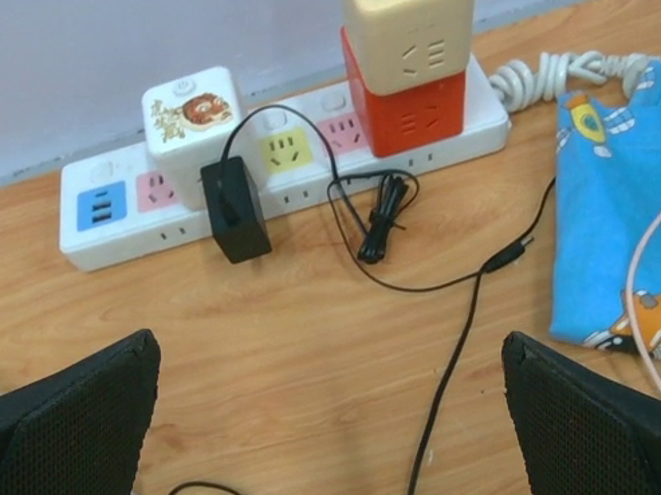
Would the white power strip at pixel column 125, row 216 get closer to the centre if the camera's view shifted left?
=> Yes.
Of two statements, 'the white power strip is left of the centre' and 'the white power strip is right of the centre', which is true, the first or the second?
=> The first.
